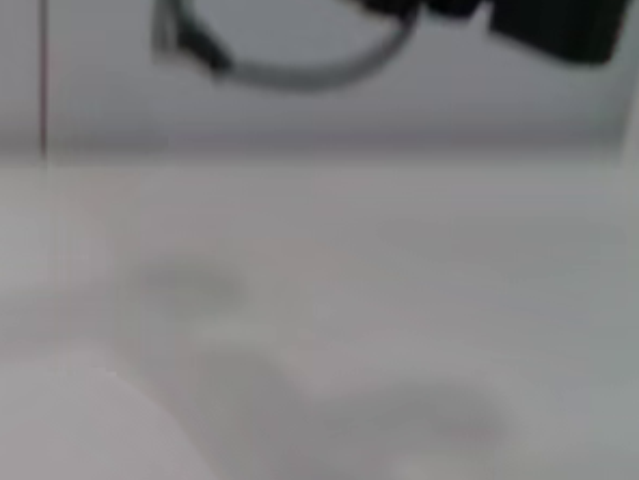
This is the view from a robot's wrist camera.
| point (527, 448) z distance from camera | 0.538m |
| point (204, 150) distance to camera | 0.774m |
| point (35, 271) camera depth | 0.607m |
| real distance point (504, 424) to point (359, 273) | 0.136m |
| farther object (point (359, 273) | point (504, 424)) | point (359, 273) |
